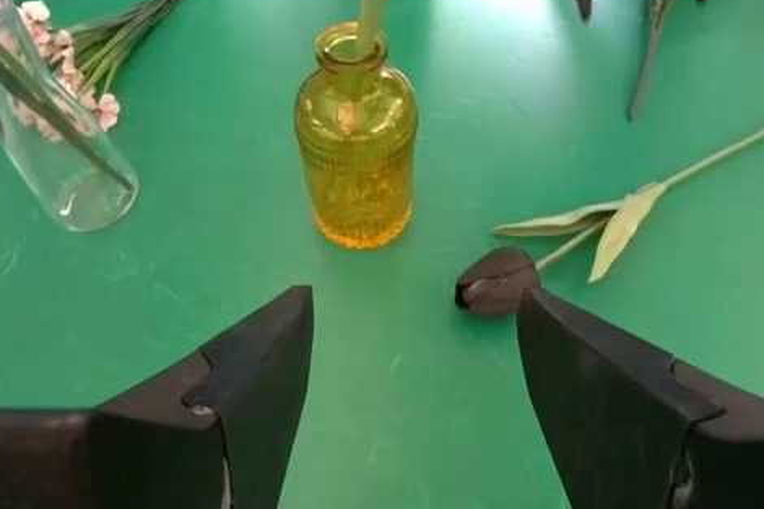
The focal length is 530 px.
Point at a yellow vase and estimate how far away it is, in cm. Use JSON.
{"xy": [355, 139], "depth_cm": 24.8}
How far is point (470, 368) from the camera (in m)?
0.28
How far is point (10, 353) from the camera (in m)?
0.29
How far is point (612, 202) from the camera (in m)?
0.33
